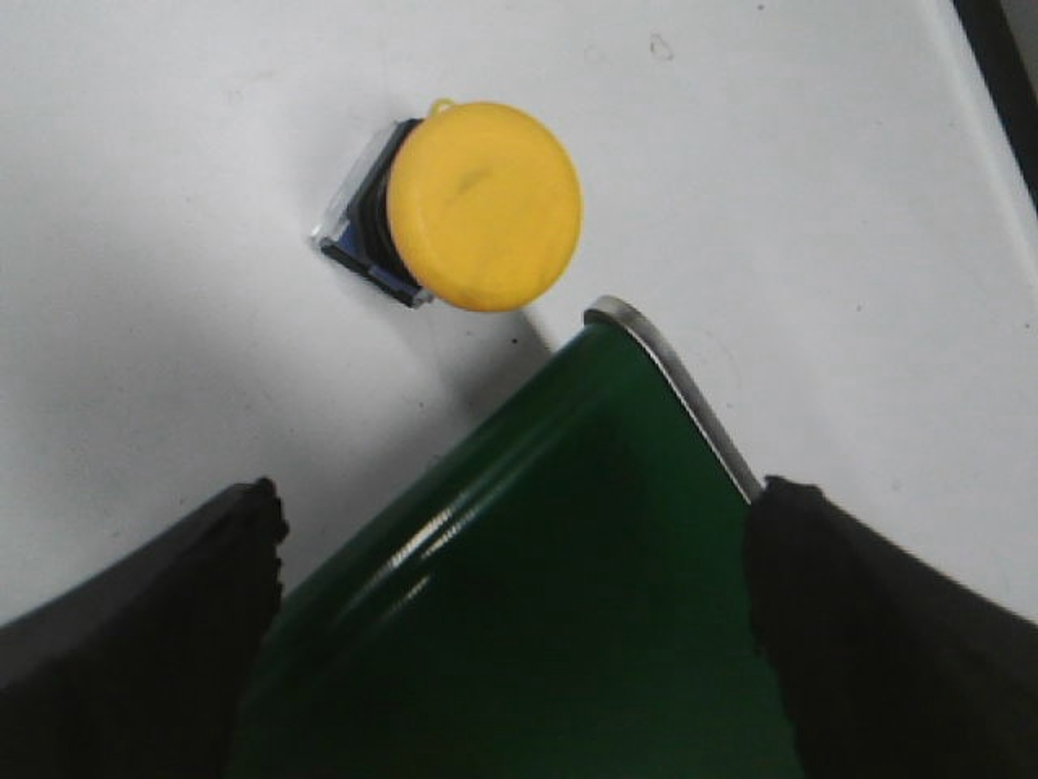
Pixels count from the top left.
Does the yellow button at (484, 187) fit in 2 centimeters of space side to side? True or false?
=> False.
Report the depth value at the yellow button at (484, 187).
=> Approximately 146 millimeters.
